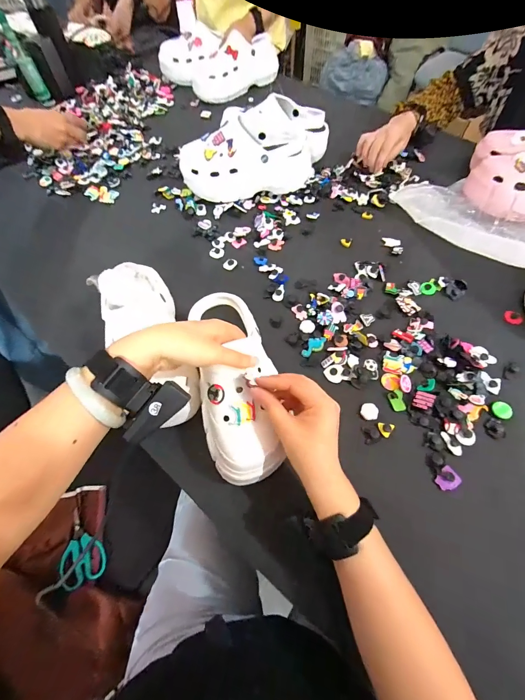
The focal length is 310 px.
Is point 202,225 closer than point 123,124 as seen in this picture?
Yes

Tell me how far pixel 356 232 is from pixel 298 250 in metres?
0.124

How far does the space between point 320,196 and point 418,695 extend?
0.737 m

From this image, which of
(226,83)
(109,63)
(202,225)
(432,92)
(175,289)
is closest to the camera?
(175,289)

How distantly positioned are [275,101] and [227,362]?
635 millimetres

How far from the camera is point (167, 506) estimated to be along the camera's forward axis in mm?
690

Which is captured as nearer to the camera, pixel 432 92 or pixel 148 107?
pixel 432 92

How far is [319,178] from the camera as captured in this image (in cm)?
67.4

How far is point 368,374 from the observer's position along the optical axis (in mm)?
451

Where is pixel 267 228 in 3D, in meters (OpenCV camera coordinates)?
(0.009, -0.242, 0.616)

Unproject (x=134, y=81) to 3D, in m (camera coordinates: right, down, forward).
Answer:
(-0.381, -0.797, 0.921)

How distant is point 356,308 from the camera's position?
0.523 metres

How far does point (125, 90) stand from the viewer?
0.889 m

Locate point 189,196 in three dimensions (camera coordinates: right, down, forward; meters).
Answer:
(-0.161, -0.340, 0.685)

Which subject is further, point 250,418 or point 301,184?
point 301,184

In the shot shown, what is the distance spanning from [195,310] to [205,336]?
149 millimetres

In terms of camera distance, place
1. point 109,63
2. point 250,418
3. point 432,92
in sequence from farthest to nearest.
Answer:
1. point 109,63
2. point 432,92
3. point 250,418

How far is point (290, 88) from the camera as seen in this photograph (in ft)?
3.283

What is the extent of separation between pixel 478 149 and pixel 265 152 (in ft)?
1.496

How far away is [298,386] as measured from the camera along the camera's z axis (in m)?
0.325

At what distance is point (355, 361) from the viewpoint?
1.522ft

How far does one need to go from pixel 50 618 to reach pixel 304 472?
1.952 ft

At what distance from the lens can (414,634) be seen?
0.873 ft
